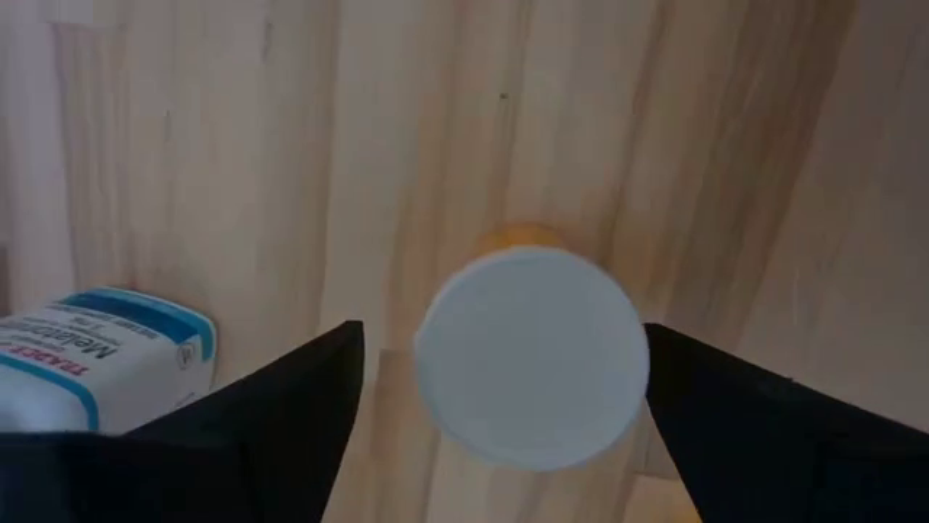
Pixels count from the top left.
Of the two, the blue label @ <102, 356> and the upright orange bottle @ <533, 353>, the one nearest the camera is the upright orange bottle.
The upright orange bottle @ <533, 353> is roughly 44 millimetres across.
